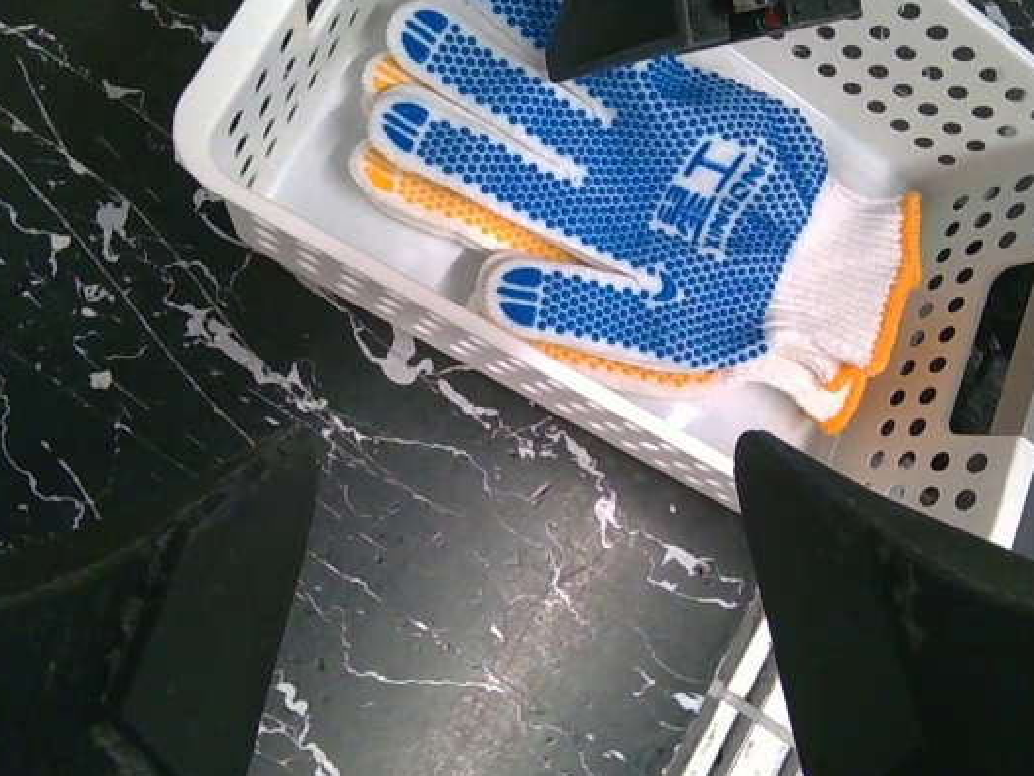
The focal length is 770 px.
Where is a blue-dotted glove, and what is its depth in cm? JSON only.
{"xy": [665, 171], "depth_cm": 29.8}
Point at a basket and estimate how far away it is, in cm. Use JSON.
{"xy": [922, 99], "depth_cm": 31.5}
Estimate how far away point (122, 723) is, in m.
0.081
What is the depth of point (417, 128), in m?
0.273
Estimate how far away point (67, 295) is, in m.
0.257
